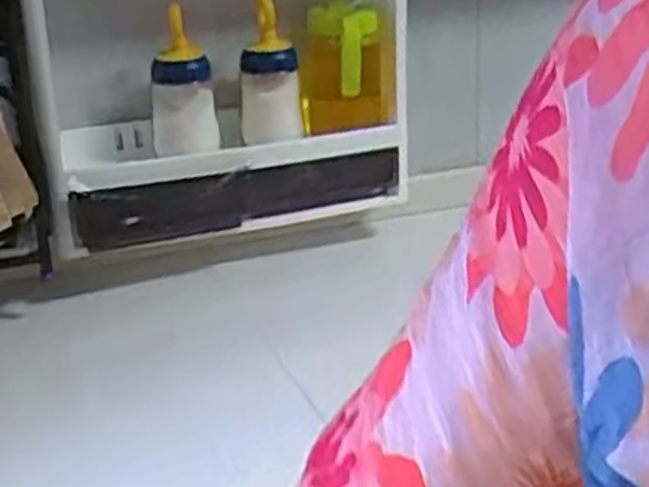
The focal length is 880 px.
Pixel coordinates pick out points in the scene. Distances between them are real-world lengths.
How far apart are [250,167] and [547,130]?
0.790 metres

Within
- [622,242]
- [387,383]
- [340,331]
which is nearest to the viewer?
[622,242]

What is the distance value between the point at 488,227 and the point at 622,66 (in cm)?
5.6

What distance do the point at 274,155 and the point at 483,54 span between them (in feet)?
1.158

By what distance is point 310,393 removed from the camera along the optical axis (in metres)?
1.132

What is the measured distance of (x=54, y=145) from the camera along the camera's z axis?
93.2 centimetres

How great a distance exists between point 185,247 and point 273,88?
0.210 m

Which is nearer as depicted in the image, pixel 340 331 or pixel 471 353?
pixel 471 353

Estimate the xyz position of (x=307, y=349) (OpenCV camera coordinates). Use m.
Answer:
(-0.022, 0.134, 1.118)

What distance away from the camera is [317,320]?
3.675 feet

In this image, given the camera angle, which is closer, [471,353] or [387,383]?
[471,353]

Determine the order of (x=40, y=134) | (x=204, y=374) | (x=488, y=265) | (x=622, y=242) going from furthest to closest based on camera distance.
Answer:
(x=204, y=374)
(x=40, y=134)
(x=488, y=265)
(x=622, y=242)

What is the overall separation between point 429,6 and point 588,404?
873mm

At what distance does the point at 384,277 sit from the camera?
1171mm

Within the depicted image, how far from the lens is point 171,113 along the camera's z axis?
1.000m

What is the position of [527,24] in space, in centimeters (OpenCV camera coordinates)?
(29.4, -31.7, 128.6)

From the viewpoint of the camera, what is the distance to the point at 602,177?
205mm

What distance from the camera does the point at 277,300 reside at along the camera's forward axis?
42.54 inches

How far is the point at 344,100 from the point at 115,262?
325 millimetres

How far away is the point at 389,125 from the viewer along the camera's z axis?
3.454 ft

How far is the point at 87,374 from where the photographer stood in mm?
972

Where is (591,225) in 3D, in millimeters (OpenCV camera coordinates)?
(61, -4, 204)
